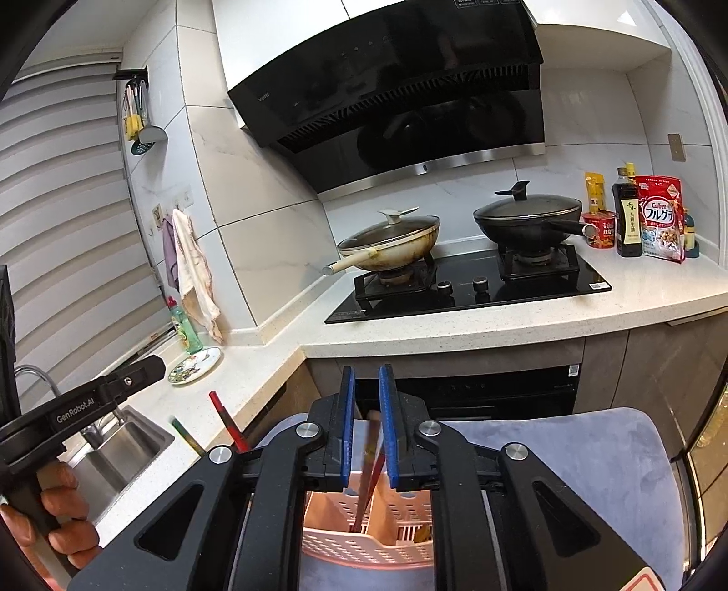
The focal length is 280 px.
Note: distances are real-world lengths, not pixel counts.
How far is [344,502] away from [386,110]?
3.082 feet

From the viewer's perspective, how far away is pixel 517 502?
0.046m

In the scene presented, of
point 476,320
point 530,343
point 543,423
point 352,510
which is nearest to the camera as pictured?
point 352,510

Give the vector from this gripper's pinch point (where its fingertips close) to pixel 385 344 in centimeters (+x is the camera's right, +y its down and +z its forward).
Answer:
(4.2, 4.9, 48.2)

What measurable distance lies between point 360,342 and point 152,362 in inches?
19.89

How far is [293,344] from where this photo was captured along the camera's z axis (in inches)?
28.25

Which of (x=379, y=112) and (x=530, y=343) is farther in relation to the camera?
(x=379, y=112)

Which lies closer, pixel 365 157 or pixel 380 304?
pixel 380 304

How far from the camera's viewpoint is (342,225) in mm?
1166

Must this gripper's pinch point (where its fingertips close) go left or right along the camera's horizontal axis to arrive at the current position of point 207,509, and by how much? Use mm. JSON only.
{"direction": "left", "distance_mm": 36}

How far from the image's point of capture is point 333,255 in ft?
3.892

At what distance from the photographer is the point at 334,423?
0.274ft

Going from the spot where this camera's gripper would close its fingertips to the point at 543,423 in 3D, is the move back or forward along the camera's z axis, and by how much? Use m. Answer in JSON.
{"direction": "forward", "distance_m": 0.211}

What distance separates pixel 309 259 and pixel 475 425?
32.57 inches

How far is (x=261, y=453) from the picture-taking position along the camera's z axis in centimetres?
7.0

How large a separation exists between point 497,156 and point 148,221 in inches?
49.25

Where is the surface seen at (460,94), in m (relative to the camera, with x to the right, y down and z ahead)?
(0.279, -0.625, 0.626)

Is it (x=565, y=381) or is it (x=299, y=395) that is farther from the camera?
(x=299, y=395)

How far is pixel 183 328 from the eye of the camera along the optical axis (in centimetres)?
84.4

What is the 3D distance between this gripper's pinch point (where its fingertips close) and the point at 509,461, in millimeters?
79

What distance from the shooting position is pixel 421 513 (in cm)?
23.7

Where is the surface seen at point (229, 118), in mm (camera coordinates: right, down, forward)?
(-434, -595, 674)

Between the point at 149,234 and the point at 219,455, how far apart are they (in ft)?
3.588

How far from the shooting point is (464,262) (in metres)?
0.898

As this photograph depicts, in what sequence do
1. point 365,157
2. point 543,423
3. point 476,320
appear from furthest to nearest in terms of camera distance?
point 365,157
point 476,320
point 543,423

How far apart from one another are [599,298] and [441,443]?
628 millimetres

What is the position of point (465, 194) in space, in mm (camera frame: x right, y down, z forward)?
(367, -410, 937)
